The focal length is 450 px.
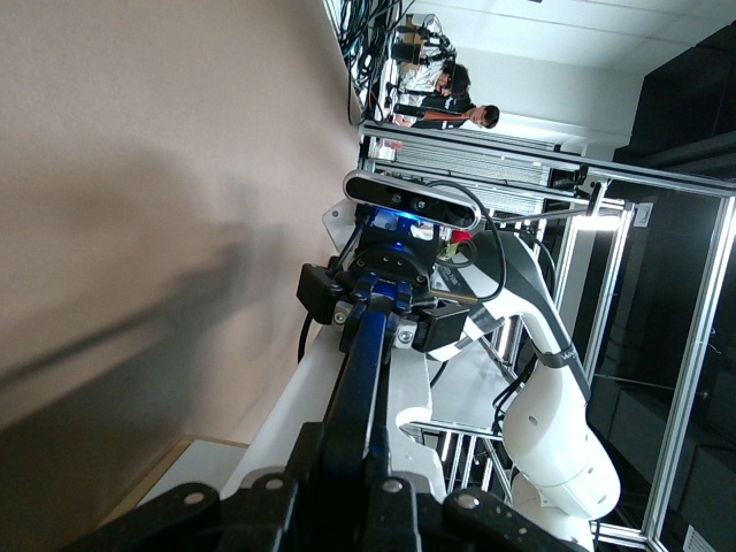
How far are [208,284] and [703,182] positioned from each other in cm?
151.2

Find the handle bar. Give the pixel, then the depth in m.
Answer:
[358, 392], 0.160 m

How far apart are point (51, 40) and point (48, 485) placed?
0.226m

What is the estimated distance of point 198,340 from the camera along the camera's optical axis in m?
0.417

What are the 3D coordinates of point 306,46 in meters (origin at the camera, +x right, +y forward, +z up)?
(-0.092, 0.624, 0.330)

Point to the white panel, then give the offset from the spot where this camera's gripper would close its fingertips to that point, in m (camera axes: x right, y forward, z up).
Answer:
(289, 415), offset (-0.026, 0.030, 0.003)

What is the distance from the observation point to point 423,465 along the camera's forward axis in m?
0.167

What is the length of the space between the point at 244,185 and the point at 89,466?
11.58 inches

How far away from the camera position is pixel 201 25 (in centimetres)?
32.4

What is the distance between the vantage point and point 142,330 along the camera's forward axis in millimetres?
313

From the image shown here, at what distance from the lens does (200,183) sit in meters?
0.366

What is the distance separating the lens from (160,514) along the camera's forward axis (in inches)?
4.03

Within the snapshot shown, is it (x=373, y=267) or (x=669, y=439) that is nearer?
(x=373, y=267)

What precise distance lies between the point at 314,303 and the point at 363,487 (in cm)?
17.5

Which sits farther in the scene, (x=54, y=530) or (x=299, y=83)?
(x=299, y=83)

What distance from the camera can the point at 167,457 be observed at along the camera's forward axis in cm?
38.3

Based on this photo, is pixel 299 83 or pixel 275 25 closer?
pixel 275 25

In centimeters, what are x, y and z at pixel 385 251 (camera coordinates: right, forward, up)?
(1.1, 33.3, 2.2)

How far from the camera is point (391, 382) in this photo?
0.230 metres
